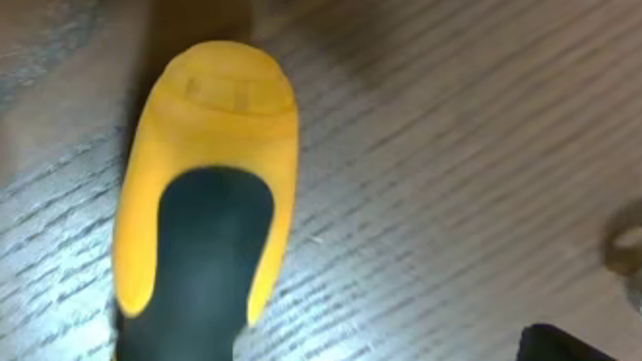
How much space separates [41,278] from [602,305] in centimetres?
13.2

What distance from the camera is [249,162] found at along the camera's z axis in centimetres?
9.4

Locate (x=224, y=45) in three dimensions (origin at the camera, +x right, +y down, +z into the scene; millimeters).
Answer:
(-15, -21, 97)

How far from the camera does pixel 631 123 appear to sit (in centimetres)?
14.6

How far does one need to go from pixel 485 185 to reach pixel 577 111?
0.024m

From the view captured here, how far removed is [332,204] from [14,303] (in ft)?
0.230

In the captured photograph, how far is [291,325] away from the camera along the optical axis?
145 mm

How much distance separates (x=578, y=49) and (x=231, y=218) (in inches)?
3.28

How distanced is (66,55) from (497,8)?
0.272 feet

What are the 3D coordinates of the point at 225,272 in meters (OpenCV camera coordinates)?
(-0.015, 0.015, 0.100)

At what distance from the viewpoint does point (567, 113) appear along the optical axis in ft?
0.462

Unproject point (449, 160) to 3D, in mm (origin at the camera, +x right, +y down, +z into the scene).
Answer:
(26, -4, 138)

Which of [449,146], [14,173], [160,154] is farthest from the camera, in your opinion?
[449,146]

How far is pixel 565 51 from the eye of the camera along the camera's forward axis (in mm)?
135

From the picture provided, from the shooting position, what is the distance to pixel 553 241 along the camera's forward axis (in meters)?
0.154

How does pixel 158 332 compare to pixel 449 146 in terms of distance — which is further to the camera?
pixel 449 146

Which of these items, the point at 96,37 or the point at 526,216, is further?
the point at 526,216

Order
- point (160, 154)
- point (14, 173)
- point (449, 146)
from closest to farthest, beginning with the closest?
1. point (160, 154)
2. point (14, 173)
3. point (449, 146)

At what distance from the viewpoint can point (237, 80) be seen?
94mm

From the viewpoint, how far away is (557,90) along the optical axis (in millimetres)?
138

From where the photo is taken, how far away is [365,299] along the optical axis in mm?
147

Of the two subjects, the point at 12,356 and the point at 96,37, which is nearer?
the point at 96,37

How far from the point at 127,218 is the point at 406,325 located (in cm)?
7.8
